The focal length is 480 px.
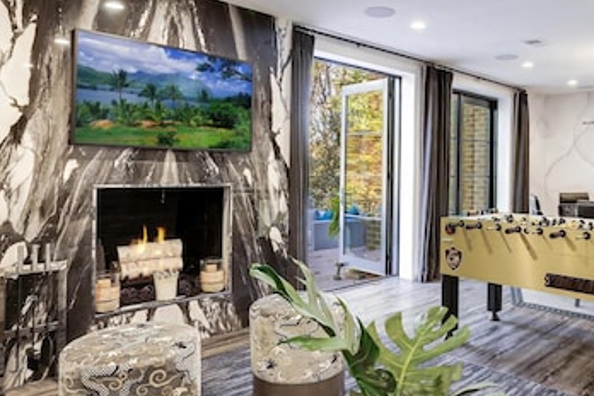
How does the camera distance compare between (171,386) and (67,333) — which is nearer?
(171,386)

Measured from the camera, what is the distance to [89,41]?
138 inches

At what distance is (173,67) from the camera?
150 inches

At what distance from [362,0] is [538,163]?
5448 millimetres

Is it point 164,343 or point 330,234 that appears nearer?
point 164,343

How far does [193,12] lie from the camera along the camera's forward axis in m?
3.92

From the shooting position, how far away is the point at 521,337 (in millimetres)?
3550

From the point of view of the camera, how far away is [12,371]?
336cm

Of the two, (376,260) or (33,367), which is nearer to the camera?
(33,367)

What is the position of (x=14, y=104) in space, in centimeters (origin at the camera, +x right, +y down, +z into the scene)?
(-166, -58, 332)

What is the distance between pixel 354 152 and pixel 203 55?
2791mm

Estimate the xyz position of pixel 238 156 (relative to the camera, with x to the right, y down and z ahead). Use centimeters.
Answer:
(-45, -36, 420)

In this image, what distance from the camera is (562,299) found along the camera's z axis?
4.56 meters

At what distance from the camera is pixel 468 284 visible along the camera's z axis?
5.42 meters

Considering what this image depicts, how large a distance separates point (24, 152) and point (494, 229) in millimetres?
3132

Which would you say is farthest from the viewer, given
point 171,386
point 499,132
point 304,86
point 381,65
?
point 499,132

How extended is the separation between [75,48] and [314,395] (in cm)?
265

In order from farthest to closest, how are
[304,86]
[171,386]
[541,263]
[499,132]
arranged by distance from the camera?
1. [499,132]
2. [304,86]
3. [541,263]
4. [171,386]

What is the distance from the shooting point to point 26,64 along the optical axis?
3337 millimetres

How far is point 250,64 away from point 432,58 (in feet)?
7.97

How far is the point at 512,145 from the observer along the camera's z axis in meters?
6.99

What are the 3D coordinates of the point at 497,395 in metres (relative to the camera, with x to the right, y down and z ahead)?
(0.39, 0.38, 0.88)

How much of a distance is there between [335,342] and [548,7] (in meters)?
3.79
